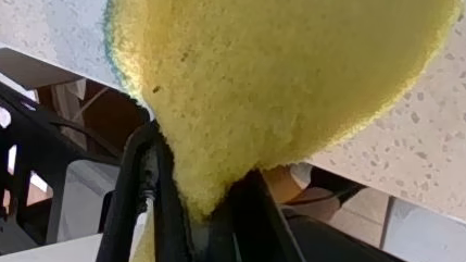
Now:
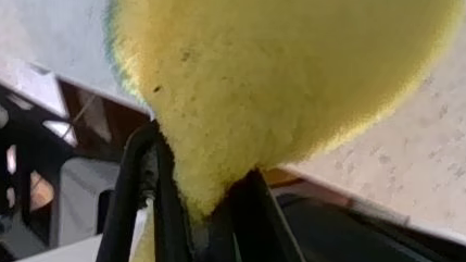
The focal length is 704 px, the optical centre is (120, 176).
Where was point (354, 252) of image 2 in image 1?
out of view
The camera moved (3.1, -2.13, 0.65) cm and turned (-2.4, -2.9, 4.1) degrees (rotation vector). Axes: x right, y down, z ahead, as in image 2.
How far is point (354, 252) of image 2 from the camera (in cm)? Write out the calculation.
Same point in image 1: out of view, so can't triangulate
Estimated depth ≈ 50.1 cm
